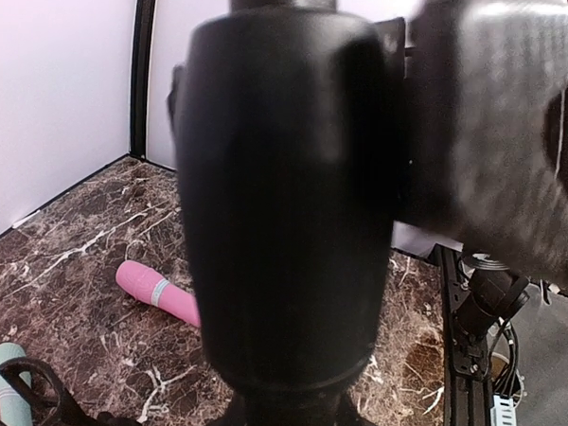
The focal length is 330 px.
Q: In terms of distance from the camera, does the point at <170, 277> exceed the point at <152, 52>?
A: No
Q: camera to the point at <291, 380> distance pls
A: I'd say 0.050 m.
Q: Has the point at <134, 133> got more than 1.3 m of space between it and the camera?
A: No
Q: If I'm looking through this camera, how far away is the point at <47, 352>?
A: Around 0.285 m.
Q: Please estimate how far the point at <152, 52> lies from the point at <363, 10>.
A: About 0.452 m, straight-line.
